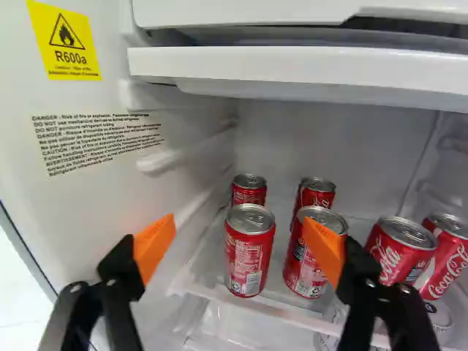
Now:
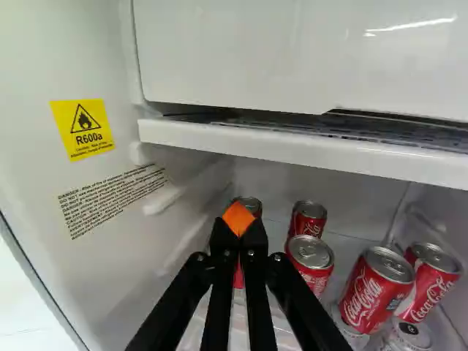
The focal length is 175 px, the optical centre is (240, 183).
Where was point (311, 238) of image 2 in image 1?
[321, 209]
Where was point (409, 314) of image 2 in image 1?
[427, 290]
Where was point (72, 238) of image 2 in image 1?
[49, 173]
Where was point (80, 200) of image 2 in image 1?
[59, 130]
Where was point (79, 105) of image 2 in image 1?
[60, 15]
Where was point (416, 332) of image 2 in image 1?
[434, 310]
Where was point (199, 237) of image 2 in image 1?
[200, 213]
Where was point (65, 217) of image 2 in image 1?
[40, 145]
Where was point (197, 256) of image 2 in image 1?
moved
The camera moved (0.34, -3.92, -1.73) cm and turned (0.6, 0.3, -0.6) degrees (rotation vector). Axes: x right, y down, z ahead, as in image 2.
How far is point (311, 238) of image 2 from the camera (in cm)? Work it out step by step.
In image 1: (321, 209)
Lens distortion: small
Corrected for the turn = (321, 209) rotated by (-0.6, -0.3, 0.6) degrees = (320, 212)
Shift in y = 212 - 238 = -26 px
Pixels from centre = 212 - 183 = 29 px
Depth = (focal length × move down - pixels from centre × move ahead) / shift = (175 × (-3.92) - 29 × (-1.73)) / (-26) = (-686 - (-50.17)) / (-26) = -635.83 / (-26) = 24.5 cm
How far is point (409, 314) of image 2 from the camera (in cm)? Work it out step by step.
In image 1: (427, 290)
Lens distortion: too large to triangulate
Depth by eye ≈ 22.9 cm
